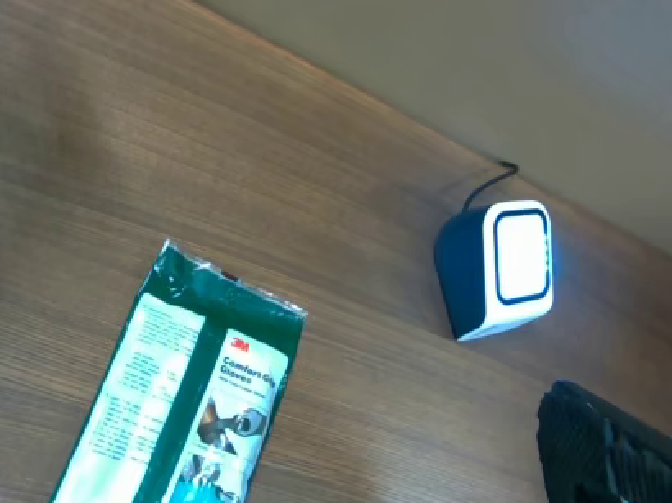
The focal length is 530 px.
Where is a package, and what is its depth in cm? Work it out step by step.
Position in the image: (176, 430)
Edge pixels: (103, 379), (262, 445)
Size in the image = √((262 - 103)² + (445 - 379)²) = 172 px
Actual size ≈ 12.8 cm
Depth = focal length · actual size / size in the image = 530 · 12.8 / 172 = 39.4 cm
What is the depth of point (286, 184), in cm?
50.1
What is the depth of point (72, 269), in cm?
40.0
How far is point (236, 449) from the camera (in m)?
0.39
